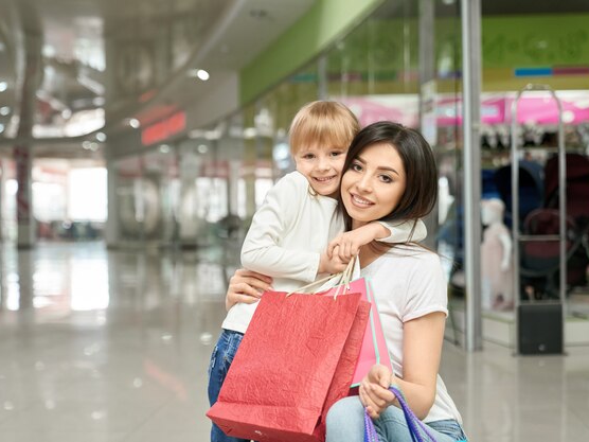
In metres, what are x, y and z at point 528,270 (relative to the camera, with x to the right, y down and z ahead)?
(1.84, 0.39, 6.66)

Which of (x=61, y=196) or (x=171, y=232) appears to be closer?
(x=171, y=232)

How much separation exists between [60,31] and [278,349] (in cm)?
1259

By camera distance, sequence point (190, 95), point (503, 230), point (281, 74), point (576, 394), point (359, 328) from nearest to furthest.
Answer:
point (359, 328) < point (576, 394) < point (503, 230) < point (281, 74) < point (190, 95)

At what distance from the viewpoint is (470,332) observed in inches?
237

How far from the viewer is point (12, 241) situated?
124ft

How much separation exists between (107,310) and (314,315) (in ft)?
24.1

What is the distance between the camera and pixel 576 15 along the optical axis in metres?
8.09

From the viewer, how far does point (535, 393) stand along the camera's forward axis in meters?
4.45

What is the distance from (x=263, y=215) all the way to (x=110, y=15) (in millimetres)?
10721

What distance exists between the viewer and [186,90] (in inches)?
713

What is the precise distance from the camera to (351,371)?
1.53 m

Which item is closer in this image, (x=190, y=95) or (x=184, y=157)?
(x=190, y=95)

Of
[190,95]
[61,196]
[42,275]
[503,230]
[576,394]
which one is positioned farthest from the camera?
[61,196]

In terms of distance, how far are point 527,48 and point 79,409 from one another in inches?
234

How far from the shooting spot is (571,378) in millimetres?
4878

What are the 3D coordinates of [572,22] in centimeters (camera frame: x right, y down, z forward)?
(269, -192, 817)

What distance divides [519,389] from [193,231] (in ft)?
68.0

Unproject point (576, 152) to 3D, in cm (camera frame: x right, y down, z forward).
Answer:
(237, -58, 710)

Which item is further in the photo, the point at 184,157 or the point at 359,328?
the point at 184,157

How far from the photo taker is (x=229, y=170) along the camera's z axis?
18394 millimetres

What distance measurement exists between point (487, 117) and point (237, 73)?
297 inches

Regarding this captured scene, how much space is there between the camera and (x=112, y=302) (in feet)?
30.8
